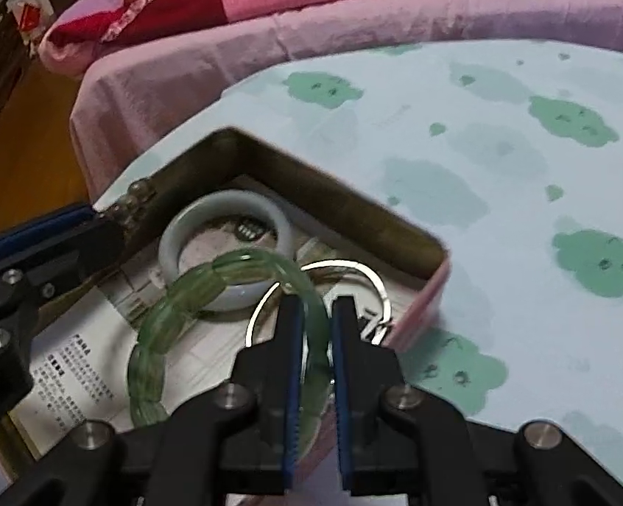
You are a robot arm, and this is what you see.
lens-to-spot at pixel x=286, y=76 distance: 0.338 m
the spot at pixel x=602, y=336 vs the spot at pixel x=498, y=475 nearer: The spot at pixel x=498, y=475
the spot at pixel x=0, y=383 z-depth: 0.088 m
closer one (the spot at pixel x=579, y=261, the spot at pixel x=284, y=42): The spot at pixel x=579, y=261
